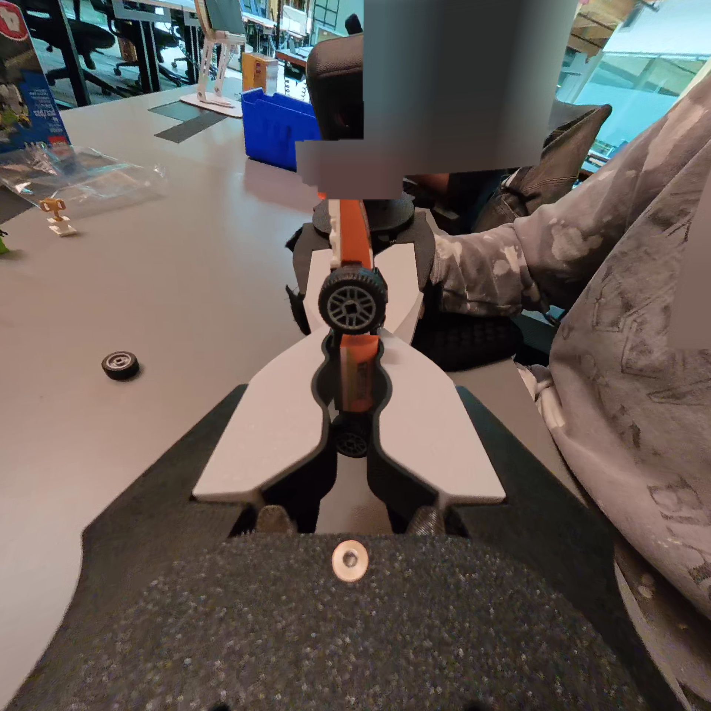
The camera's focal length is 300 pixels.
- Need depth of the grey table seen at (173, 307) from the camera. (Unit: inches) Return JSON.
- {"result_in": 11.1}
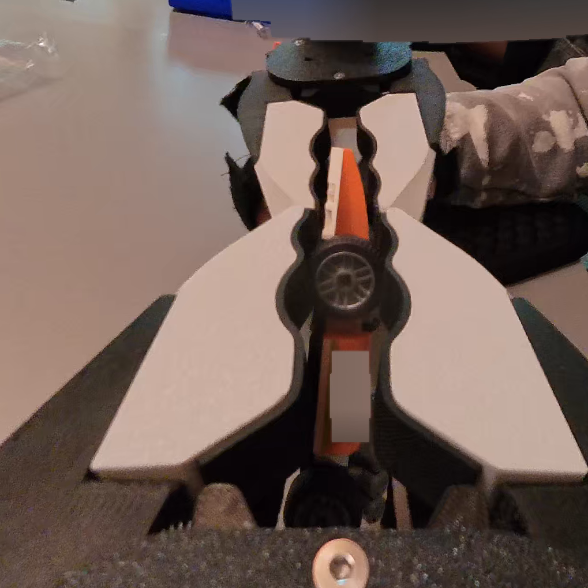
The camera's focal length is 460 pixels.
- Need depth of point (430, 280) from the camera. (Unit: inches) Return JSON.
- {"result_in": 3.8}
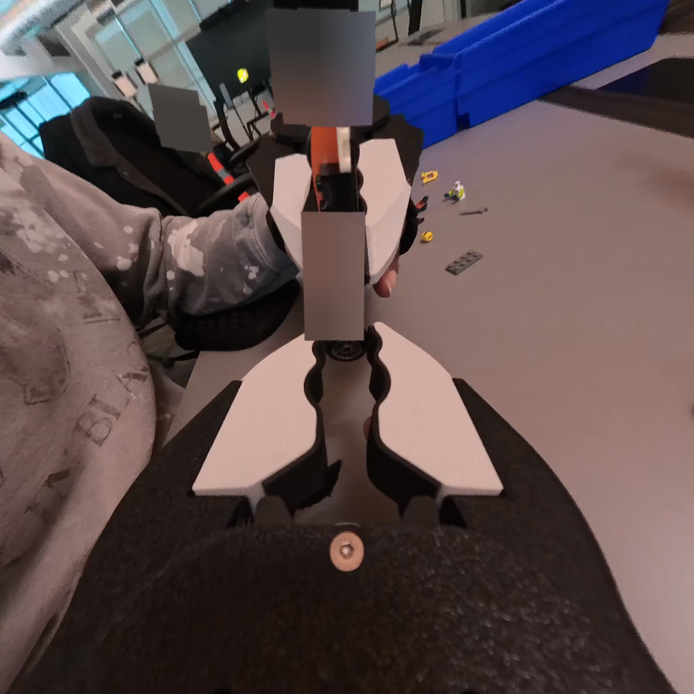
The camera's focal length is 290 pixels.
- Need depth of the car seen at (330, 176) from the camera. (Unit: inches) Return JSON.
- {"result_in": 4.0}
